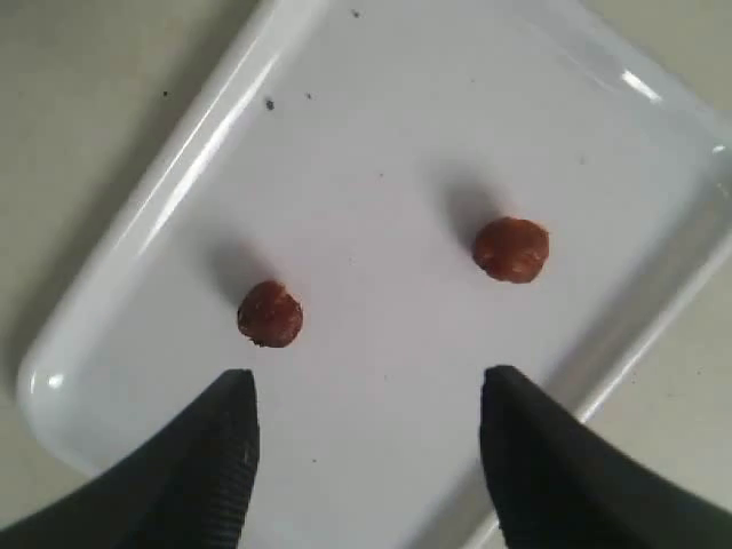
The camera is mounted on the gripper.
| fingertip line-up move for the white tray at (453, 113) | right 3.4 centimetres, up 4.8 centimetres |
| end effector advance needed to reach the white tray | 12.2 centimetres |
